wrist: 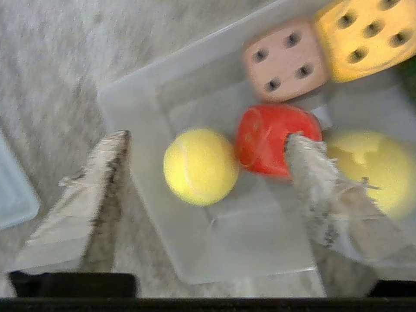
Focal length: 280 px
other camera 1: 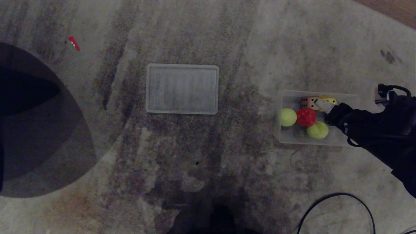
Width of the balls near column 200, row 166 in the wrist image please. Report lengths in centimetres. 6.5 centimetres
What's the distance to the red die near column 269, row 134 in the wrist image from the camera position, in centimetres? 20.9 centimetres
